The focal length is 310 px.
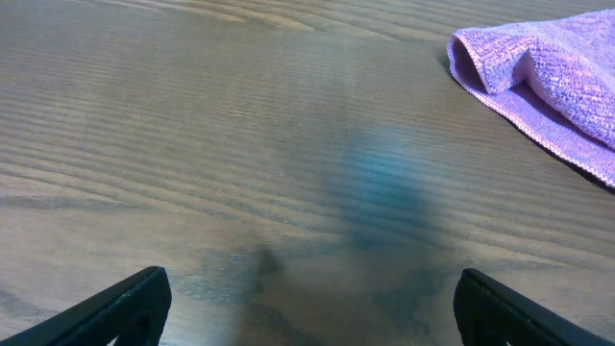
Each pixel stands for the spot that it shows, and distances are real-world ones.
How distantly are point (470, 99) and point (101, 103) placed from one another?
0.279m

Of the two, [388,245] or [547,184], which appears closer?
[388,245]

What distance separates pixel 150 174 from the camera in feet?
0.667

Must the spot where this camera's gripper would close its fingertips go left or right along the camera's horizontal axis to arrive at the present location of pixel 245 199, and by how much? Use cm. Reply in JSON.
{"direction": "left", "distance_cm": 4.0}

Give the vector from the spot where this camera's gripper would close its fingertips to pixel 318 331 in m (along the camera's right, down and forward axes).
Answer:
(0.006, 0.049, 0.068)

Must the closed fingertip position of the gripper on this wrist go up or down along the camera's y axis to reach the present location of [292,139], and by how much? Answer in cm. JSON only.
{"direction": "up", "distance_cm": 5.7}

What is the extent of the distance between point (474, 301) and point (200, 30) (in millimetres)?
281

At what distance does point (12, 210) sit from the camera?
0.189 m

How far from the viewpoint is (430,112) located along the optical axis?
0.769 ft

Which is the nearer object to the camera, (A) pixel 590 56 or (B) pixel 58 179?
(B) pixel 58 179

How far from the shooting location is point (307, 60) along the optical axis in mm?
256

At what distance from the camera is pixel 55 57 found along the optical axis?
9.78 inches

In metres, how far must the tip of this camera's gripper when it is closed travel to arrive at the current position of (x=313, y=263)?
0.087

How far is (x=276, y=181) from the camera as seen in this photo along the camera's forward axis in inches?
8.02

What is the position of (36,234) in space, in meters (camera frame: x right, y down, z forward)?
(-0.162, 0.036, 0.182)

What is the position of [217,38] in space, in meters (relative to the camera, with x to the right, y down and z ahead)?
(-0.079, -0.115, 0.264)

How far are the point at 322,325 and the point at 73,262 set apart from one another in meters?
0.145

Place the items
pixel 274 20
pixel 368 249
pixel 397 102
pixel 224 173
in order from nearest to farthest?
pixel 368 249
pixel 224 173
pixel 397 102
pixel 274 20

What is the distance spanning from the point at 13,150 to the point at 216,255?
0.527 ft

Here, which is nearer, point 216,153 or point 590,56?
point 216,153

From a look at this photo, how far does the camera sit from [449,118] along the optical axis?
232mm

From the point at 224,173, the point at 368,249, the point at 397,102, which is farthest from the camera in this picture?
the point at 397,102

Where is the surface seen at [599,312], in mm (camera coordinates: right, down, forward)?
(161, 77, 172)

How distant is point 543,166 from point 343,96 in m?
0.149

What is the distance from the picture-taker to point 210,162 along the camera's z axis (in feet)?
0.684

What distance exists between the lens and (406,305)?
0.561 feet

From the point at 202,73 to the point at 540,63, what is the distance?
0.251 metres
